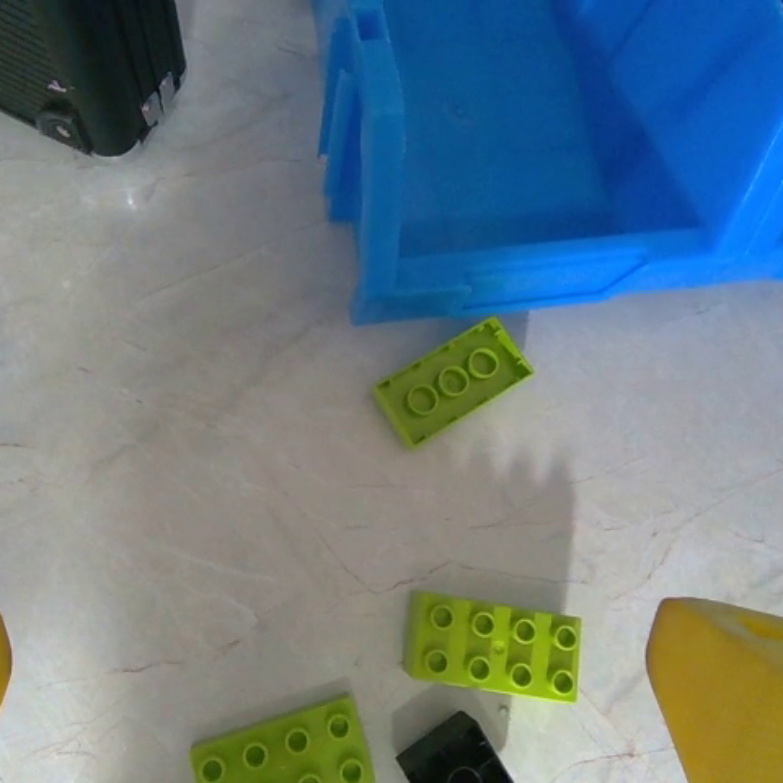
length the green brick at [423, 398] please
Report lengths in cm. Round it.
6 centimeters

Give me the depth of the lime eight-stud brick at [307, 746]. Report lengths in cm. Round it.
23 centimeters

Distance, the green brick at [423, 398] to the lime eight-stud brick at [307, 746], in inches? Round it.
6 inches

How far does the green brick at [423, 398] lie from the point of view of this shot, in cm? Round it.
27 centimeters

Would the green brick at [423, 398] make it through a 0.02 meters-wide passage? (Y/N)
N

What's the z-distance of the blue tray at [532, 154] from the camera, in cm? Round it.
31 centimeters

